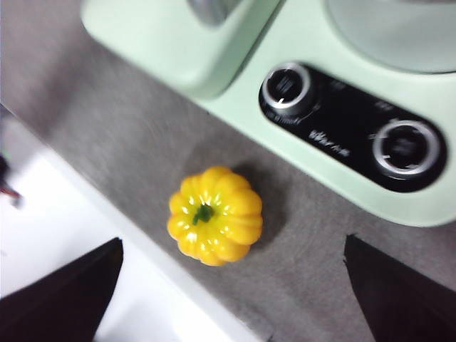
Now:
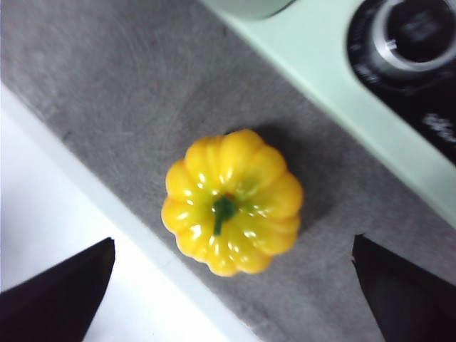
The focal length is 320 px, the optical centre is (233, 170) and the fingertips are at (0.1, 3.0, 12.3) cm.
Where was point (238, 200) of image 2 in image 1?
[213, 206]
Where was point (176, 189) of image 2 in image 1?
[176, 208]
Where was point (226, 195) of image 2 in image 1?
[204, 205]
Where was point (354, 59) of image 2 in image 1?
[265, 110]
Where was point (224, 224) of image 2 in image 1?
[205, 225]
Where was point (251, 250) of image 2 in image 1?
[226, 242]
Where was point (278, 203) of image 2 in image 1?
[240, 205]
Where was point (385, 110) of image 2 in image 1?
[289, 134]
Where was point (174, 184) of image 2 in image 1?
[175, 206]
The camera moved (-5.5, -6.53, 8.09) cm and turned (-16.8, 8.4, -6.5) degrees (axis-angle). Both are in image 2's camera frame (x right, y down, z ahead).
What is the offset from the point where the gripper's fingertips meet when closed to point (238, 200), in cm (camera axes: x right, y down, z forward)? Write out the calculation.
In image 1: (213, 206)
Lens distortion: small
Corrected for the turn = (213, 206) rotated by (16.8, -8.4, 6.5) degrees = (166, 106)
Disparity in y = 106 − 200 = -94 px
Pixels from centre = 106 − 170 = -64 px
Depth = (focal length × move down − pixels from centre × move ahead) ÷ disparity = (320 × (-6.53) − (-64) × 8.09) ÷ (-94) = (-2089.6 − (-517.76)) ÷ (-94) = -1571.84 ÷ (-94) = 16.7 cm
Right of the camera = (x − centre x) × depth ÷ focal length = (238 − 233) × 16.7 ÷ 320 = 0.3 cm
Down from the camera = (y − centre y) × depth ÷ focal length = (200 − 170) × 16.7 ÷ 320 = 1.6 cm
From the fingertips = (right, down, depth) − fingertips = (0.3, 1.6, 16.7) − (0.1, 3.0, 12.3) = (0.2, -1.4, 4.4) cm
Is that point where the fingertips would close? no
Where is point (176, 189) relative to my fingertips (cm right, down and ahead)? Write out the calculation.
In image 1: (176, 208)
Lens distortion: small
Corrected for the turn = (176, 208) rotated by (16.8, -8.4, 6.5) degrees = (126, 103)
Disparity in y = 103 − 189 = -86 px
Pixels from centre = 103 − 170 = -67 px
Depth = (focal length × move down − pixels from centre × move ahead) ÷ disparity = (320 × (-6.53) − (-67) × 8.09) ÷ (-86) = (-2089.6 − (-542.03)) ÷ (-86) = -1547.57 ÷ (-86) = 18.0 cm
Right of the camera = (x − centre x) × depth ÷ focal length = (176 − 233) × 18.0 ÷ 320 = -3.2 cm
Down from the camera = (y − centre y) × depth ÷ focal length = (189 − 170) × 18.0 ÷ 320 = 1.1 cm
From the fingertips = (right, down, depth) − fingertips = (-3.2, 1.1, 18.0) − (0.1, 3.0, 12.3) = (-3.3, -1.9, 5.7) cm
Is that point where the fingertips would close? no
